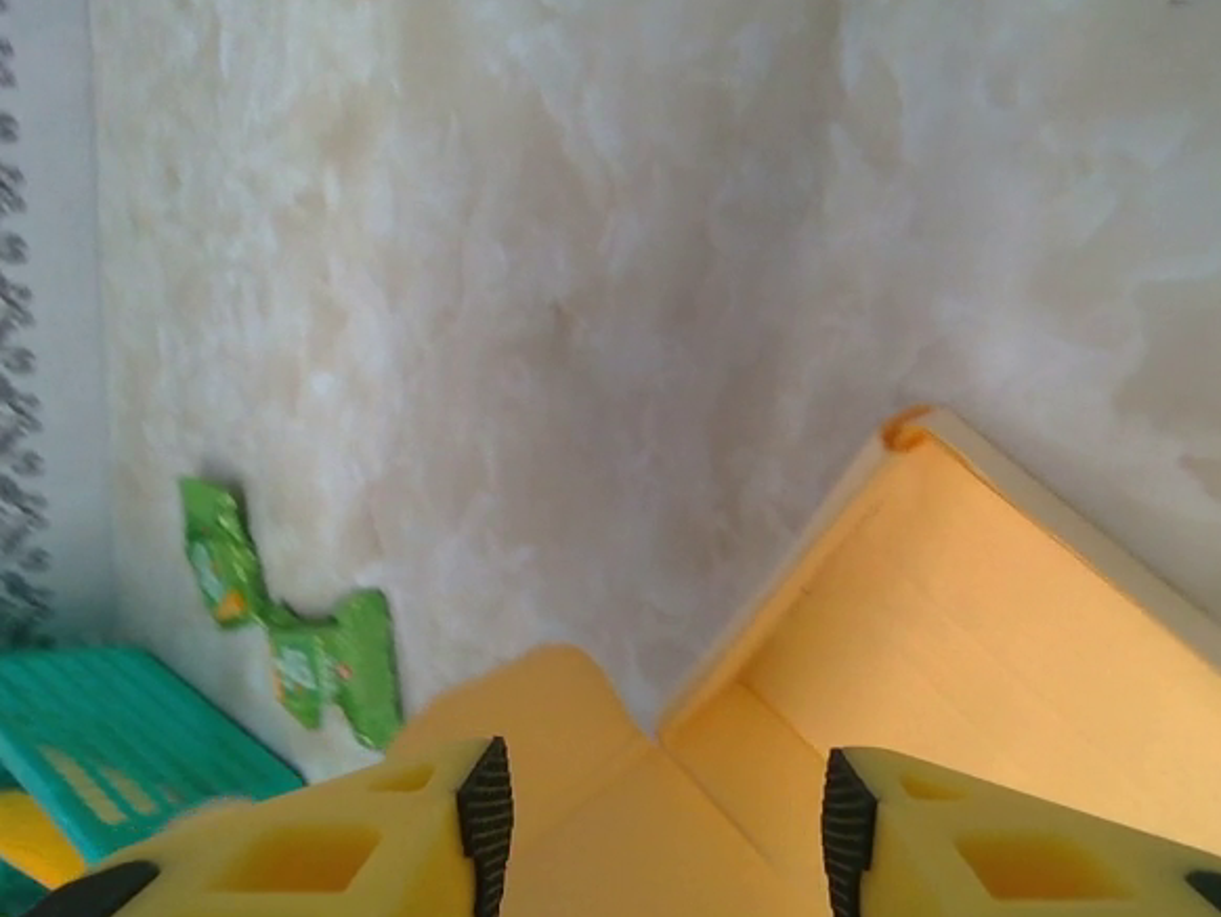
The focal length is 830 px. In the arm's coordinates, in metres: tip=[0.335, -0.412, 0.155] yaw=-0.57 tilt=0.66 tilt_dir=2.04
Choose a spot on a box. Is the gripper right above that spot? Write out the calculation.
Box: at (1008, 645)
Spot straight below the gripper: (965, 560)
Gap right in the image ≈ 0.012 m
Gap up in the image ≈ -0.020 m
Image right, in the arm's axes = (cos(yaw), sin(yaw)) = (cos(-0.57), sin(-0.57)) = (0.842, -0.540)
Image up, in the arm's axes = (-sin(yaw), cos(yaw)) = (0.540, 0.842)
Move = gap right · image right + gap up · image up = 0.012 · (0.842, -0.540) + (-0.020) · (0.540, 0.842) = (-0.001, -0.023) m
Target = tip + move = (0.335, -0.412) + (-0.001, -0.023) = (0.334, -0.435) m
Length of the move = √((-0.001)² + (-0.023)²) = 0.023 m
Lined up (within 0.02 m)? 0.023 ≥ 0.02, so no
